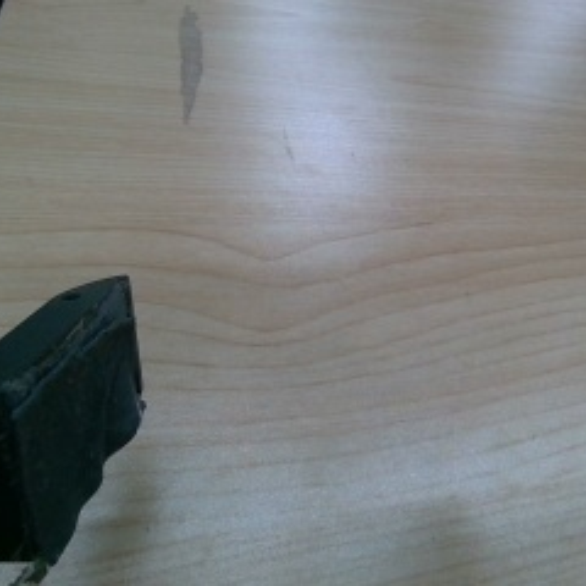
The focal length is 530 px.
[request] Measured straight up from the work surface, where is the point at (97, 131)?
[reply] 0 mm
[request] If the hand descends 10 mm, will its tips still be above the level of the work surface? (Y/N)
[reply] Y
